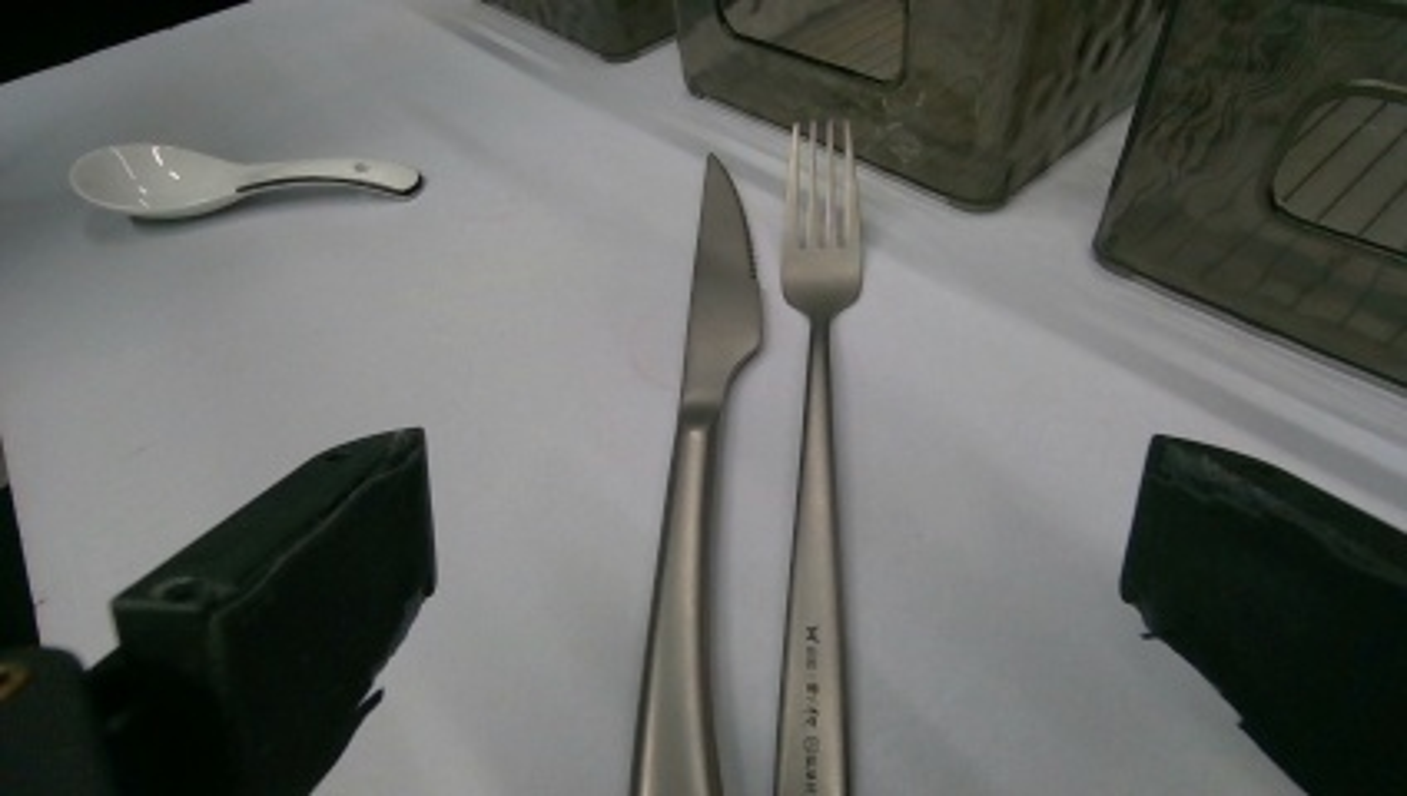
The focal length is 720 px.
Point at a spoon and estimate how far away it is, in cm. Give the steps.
Position in the image: (154, 180)
Edges: (71, 180), (419, 180)
Apparent span = 419 - 71 = 348 px
Actual span ≈ 13.9 cm
Distance from the camera = focal length * actual span / apparent span = 720 * 13.9 / 348 = 28.8 cm
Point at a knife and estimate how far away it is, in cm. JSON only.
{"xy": [675, 747], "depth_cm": 13.2}
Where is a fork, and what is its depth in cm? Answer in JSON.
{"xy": [824, 194], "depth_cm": 23.6}
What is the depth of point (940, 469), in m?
0.17
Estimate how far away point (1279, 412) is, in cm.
16.1
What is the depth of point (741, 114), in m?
0.28
